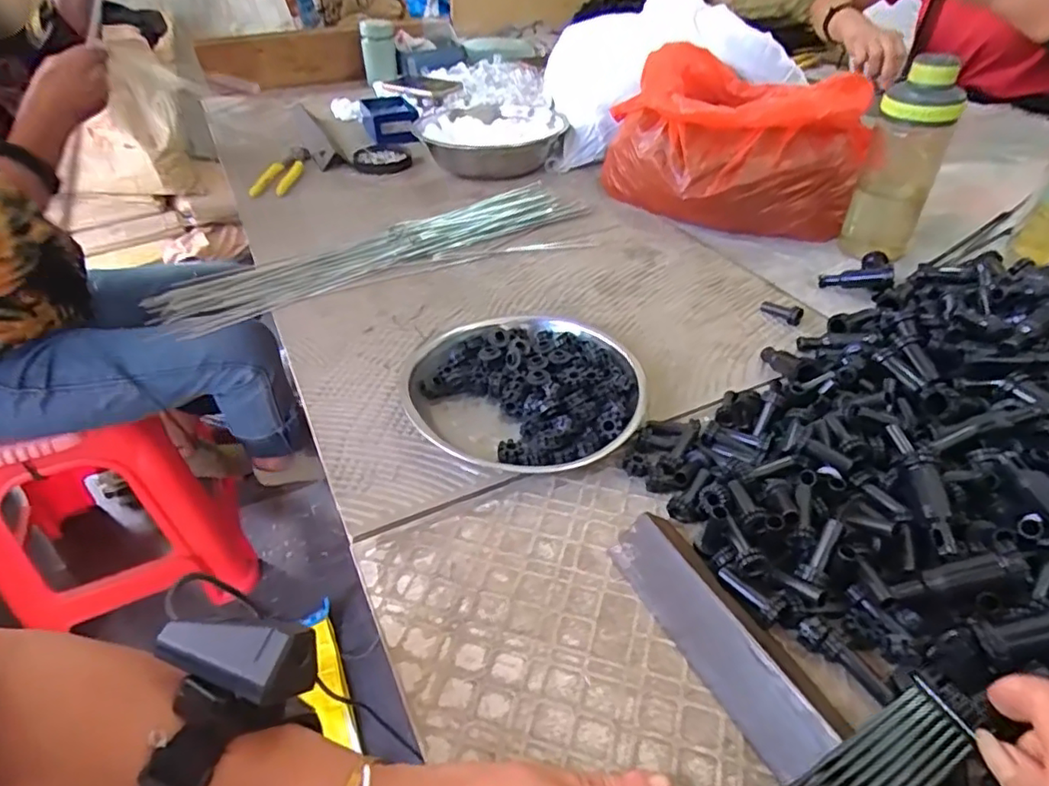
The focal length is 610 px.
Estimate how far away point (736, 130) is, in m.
0.695
